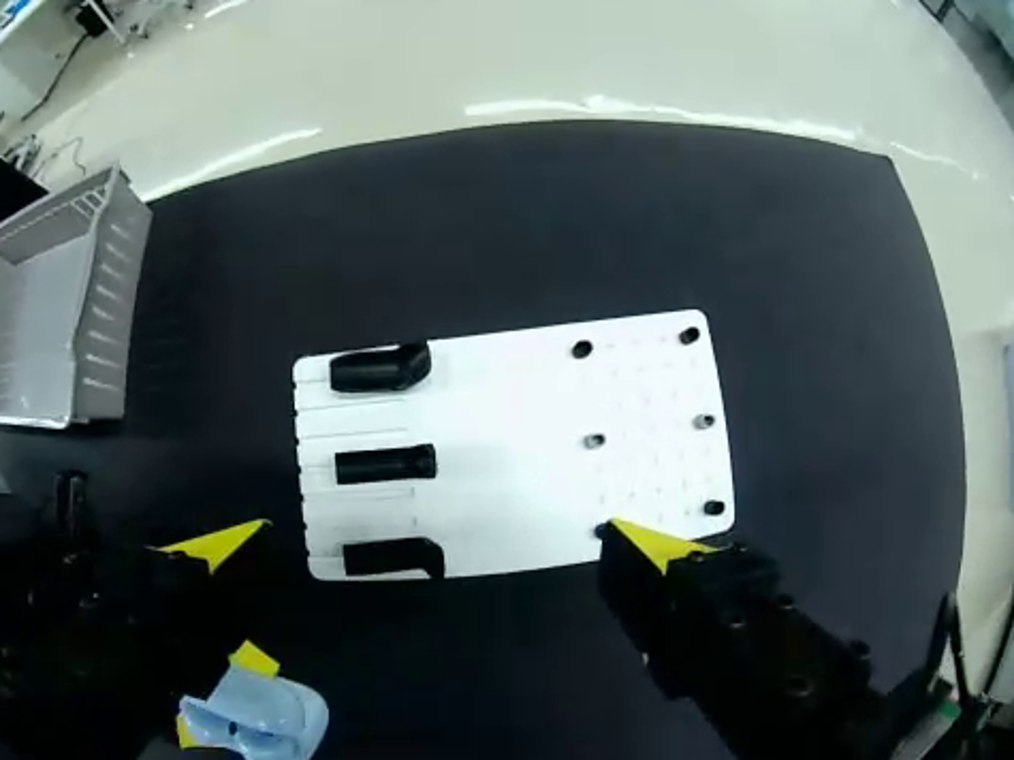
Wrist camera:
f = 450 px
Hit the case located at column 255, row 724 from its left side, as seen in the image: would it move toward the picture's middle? Yes
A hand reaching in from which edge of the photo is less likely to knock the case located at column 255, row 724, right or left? Right
